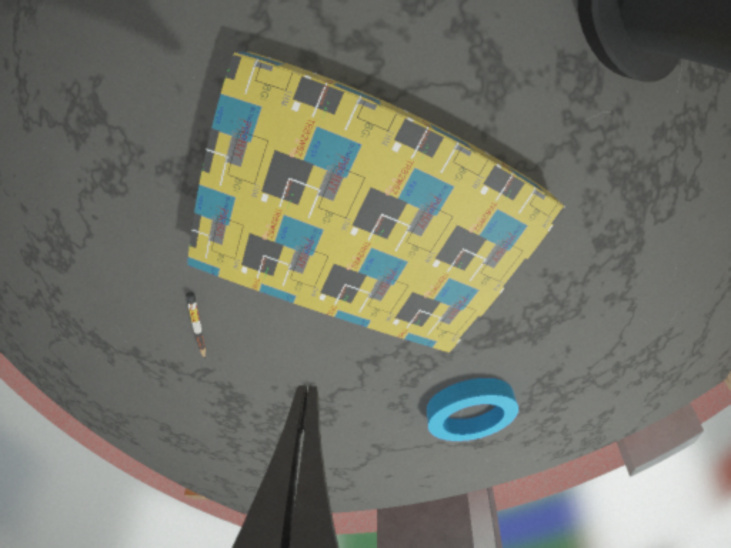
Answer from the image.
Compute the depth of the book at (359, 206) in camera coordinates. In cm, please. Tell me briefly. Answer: Looks like 20.6 centimeters.
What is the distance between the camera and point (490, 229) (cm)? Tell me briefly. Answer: 21.4 centimeters, roughly.
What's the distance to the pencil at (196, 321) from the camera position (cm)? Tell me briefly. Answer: Somewhere near 29.8 centimeters.
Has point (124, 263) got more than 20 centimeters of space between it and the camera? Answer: yes
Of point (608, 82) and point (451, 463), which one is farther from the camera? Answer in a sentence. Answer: Point (451, 463) sits farther back.
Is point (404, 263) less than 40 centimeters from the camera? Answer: yes
